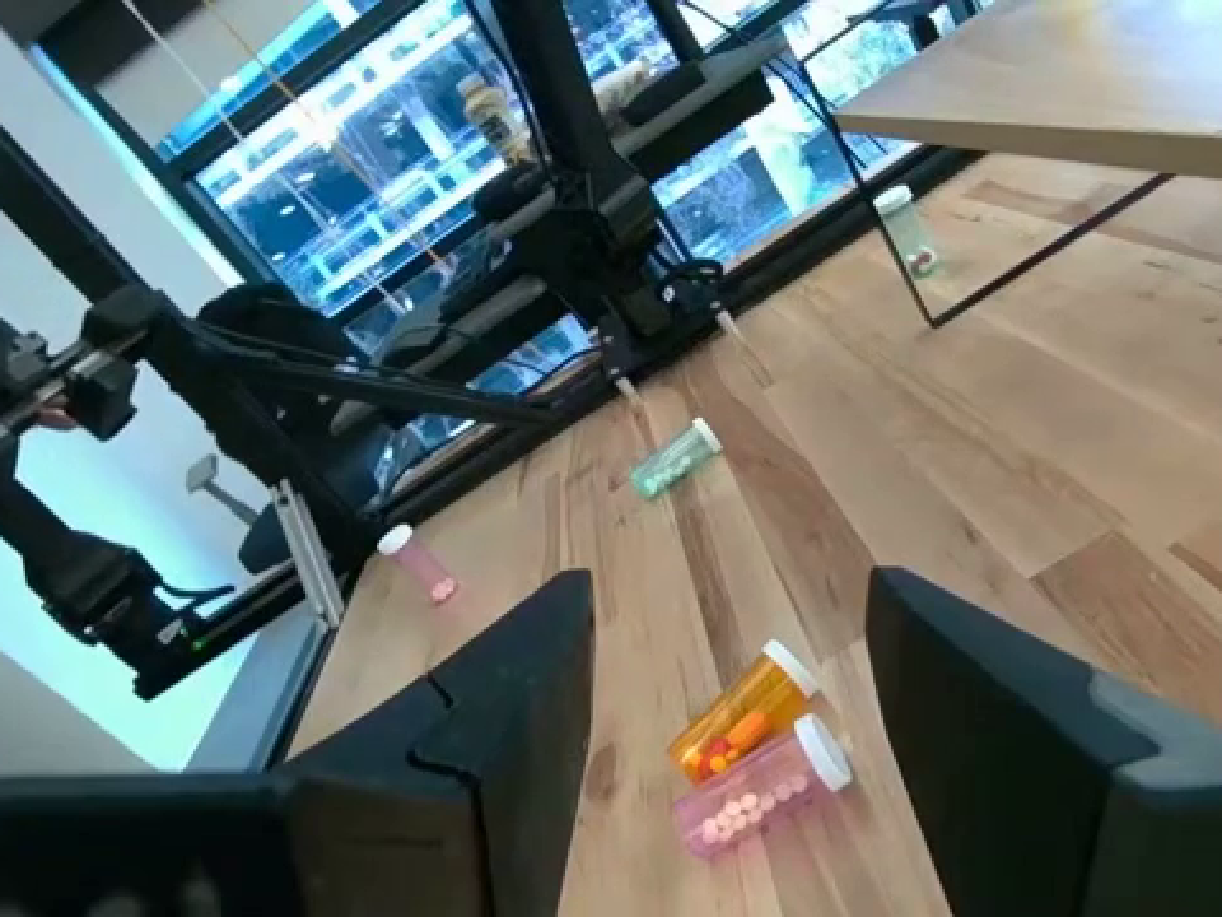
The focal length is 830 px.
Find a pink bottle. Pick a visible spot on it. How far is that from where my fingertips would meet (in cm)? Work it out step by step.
Where the fingertips would meet: at (746, 599), depth ~ 10.9 cm
Pink bottle: at (793, 773), depth ~ 30.4 cm
Ahead = object depth - fingertip depth = 30.4 - 10.9 = 19.5 cm
Right of the fingertips ~ 3.6 cm
Down from the fingertips ~ 9.8 cm
Straight-line distance = sqrt(ahead**2 + right**2 + down**2) = sqrt(19.5**2 + 3.6**2 + 9.8**2) = 22.1 cm
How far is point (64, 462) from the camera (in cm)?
264.2
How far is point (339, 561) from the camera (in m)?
0.789
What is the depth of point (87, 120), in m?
3.035
